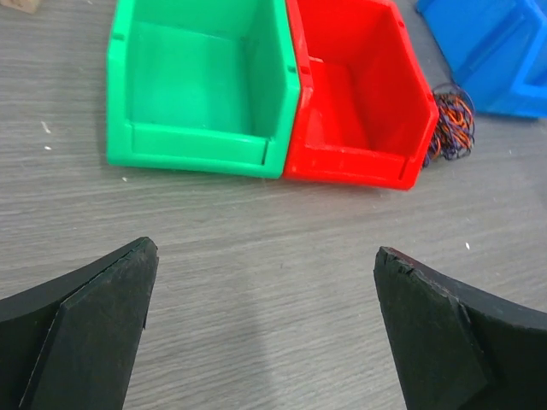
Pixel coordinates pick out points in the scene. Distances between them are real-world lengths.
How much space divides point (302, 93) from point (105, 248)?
0.17 metres

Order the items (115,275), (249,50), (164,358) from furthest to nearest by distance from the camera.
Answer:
(249,50) > (164,358) > (115,275)

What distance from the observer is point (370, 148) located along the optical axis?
1.181 feet

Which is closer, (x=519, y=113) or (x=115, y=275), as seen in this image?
(x=115, y=275)

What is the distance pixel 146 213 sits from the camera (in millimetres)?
257

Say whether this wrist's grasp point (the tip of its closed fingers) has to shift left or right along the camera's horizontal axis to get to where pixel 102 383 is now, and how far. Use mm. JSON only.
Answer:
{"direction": "left", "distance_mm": 43}

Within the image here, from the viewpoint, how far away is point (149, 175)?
27.0cm

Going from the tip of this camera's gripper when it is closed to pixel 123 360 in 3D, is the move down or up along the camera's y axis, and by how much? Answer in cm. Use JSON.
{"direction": "down", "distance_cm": 3.0}

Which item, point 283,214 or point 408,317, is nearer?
point 408,317

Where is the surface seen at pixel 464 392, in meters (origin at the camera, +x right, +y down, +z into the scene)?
(0.041, 0.041, 0.079)

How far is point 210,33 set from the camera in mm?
355

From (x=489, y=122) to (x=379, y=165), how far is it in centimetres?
24.9

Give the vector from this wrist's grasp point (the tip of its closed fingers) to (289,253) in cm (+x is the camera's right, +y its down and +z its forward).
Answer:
(1.6, 1.8, 13.1)

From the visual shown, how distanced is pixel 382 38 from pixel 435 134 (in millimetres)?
105

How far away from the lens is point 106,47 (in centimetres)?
31.0

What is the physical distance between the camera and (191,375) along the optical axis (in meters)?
0.22

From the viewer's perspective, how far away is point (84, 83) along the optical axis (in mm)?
287

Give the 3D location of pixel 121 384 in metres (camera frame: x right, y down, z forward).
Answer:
(-0.047, 0.056, 0.114)

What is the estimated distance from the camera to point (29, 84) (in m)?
0.27

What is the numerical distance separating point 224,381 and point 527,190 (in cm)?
39.2

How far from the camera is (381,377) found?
26.0cm

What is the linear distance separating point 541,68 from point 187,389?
580 millimetres

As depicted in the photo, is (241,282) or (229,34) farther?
(229,34)

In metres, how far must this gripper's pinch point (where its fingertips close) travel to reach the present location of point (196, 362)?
0.12

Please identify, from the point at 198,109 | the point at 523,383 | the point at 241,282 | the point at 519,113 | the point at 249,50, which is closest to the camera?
the point at 523,383

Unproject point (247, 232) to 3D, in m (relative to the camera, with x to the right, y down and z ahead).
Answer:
(-0.019, 0.021, 0.276)

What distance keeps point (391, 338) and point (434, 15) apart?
519mm
